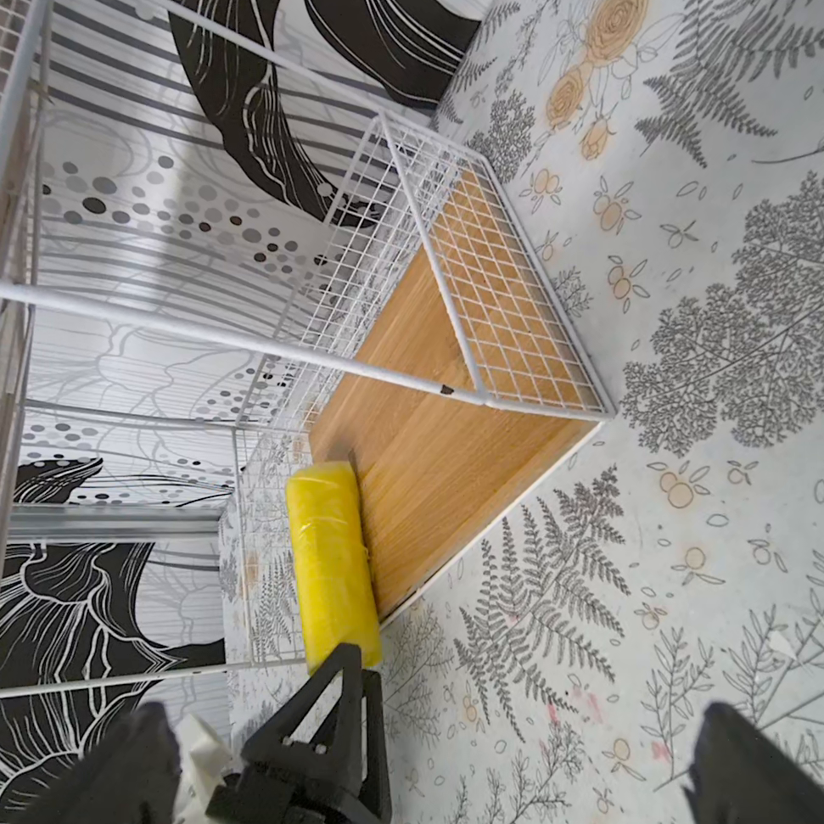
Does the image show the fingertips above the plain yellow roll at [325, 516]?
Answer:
No.
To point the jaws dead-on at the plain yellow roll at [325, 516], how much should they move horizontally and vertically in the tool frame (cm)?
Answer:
It's 8.2 cm left and 16.4 cm down in the gripper's frame.
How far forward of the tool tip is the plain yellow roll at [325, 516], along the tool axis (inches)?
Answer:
The plain yellow roll at [325, 516]: 10.9 in.
